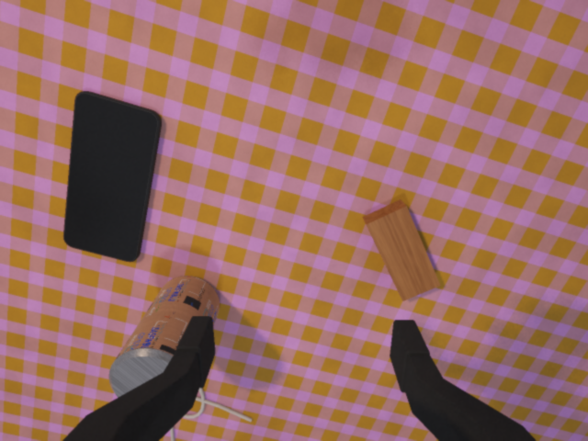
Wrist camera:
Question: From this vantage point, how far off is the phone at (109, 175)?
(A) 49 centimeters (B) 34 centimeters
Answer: B

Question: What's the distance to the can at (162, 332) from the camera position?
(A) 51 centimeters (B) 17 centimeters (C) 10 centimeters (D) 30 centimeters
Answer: D

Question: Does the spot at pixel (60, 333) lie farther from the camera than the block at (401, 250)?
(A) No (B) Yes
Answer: B

